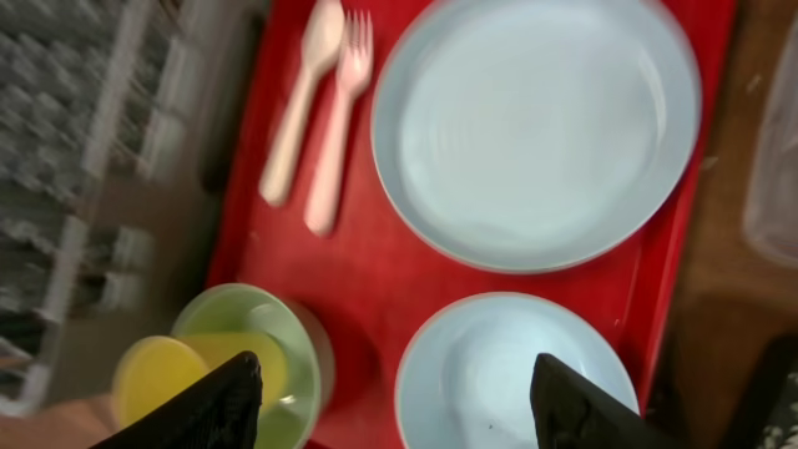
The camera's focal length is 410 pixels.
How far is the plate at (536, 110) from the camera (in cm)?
23.5
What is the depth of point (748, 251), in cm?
21.7
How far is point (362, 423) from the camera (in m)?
0.278
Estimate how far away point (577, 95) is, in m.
0.248
